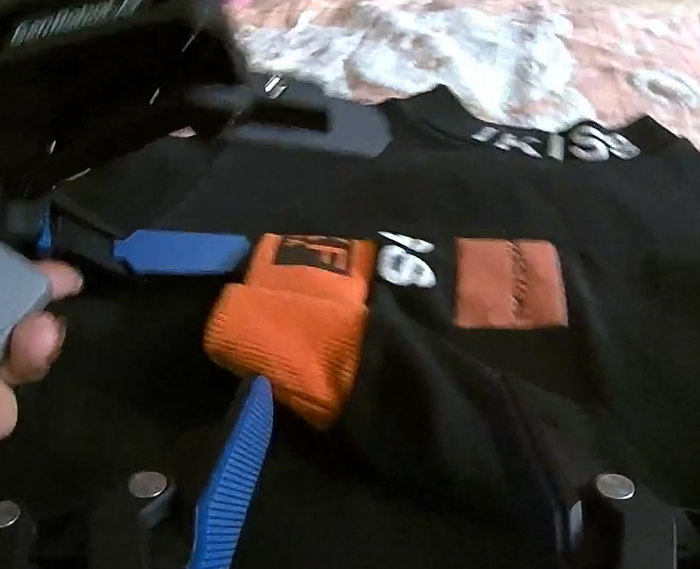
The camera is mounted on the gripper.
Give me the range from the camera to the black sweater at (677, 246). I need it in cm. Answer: About 19.1 cm.
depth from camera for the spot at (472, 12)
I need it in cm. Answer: About 45.2 cm.
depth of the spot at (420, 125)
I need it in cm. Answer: About 27.1 cm.
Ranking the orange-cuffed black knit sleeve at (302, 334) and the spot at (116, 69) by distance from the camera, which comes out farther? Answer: The orange-cuffed black knit sleeve at (302, 334).
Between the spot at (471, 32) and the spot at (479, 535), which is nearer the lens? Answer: The spot at (479, 535).
